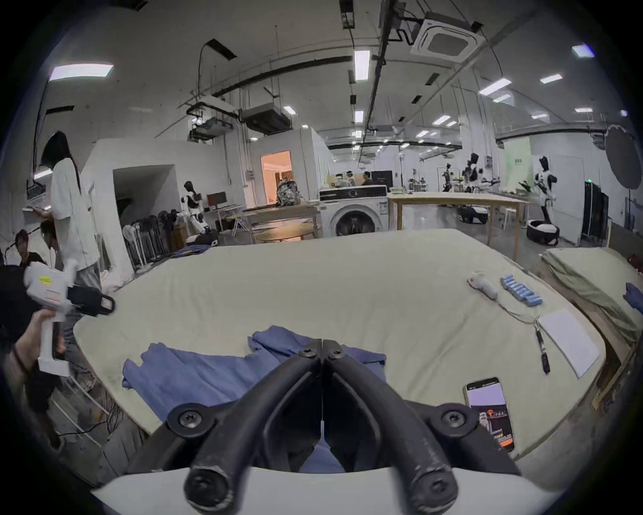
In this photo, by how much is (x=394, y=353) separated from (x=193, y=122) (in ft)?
23.421

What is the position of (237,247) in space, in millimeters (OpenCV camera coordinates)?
(-575, -67, 1233)

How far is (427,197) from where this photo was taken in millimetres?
1476

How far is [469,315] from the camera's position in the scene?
1.202ft

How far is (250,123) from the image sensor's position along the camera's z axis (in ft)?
15.209

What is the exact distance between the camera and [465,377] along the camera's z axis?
0.229 meters

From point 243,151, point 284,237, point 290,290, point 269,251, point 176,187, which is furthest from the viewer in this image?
point 243,151

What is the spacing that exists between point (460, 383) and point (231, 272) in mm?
906

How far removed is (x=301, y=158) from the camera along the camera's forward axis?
6.093 metres

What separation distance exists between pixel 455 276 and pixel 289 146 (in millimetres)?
6933

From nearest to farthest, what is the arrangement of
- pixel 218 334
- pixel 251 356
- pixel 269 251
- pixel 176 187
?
1. pixel 251 356
2. pixel 218 334
3. pixel 269 251
4. pixel 176 187

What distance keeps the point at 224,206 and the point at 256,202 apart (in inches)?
49.81

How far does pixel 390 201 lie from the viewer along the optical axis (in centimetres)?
153.8

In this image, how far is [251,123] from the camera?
4645 millimetres

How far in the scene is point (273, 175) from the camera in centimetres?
677.0

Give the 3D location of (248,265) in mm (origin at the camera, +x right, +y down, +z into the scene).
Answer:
(-356, 36, 894)

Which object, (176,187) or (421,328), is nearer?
(421,328)

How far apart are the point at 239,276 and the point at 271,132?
22.462 ft

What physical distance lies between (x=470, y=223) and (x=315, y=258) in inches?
166.05

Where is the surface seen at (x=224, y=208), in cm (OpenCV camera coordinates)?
(-298.8, -151.7, 530.1)

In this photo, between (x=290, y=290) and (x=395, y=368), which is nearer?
(x=395, y=368)

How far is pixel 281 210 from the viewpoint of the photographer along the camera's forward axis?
1778mm

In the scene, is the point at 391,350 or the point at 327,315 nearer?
the point at 391,350
